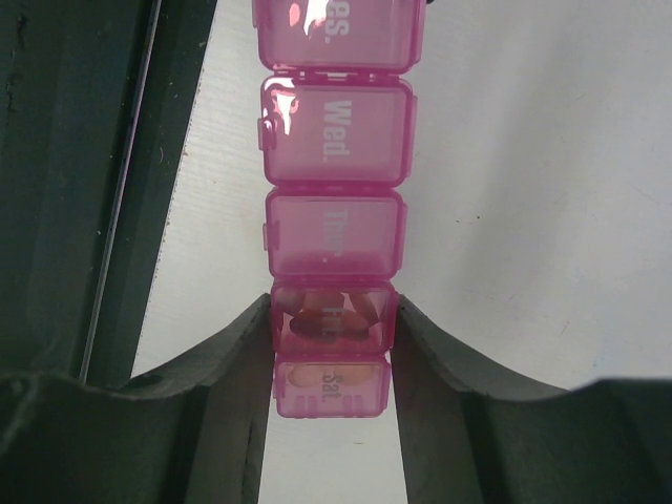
- Is point (482,358) out past 2 inches from the camera? (Y/N)
- Y
- 13 inches: is point (32,118) farther than that from the camera? (Y/N)
- N
- Camera distance of point (373,246)? Answer in inches.
- approximately 4.8 inches
- How far back from the lens is point (88,237)? Answer in inches.
- approximately 10.1 inches
- Distance of point (597,275) relative to point (32,118)? Answer in inches.
- approximately 14.1 inches
